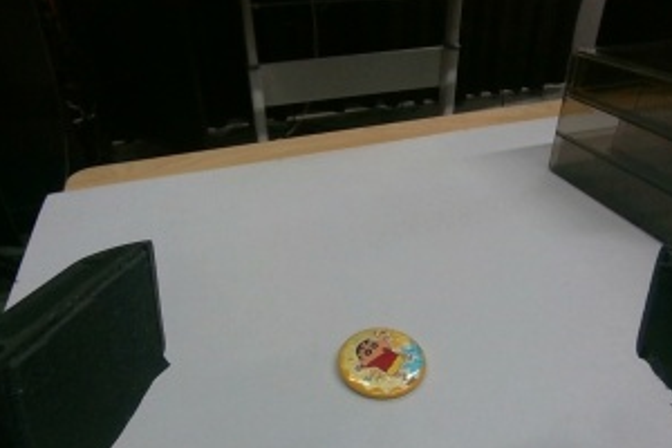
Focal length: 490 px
Q: Before the grasp: does the round glittery yellow cartoon badge fit within a 3 cm grip aperture?
1. No
2. Yes
A: 1.
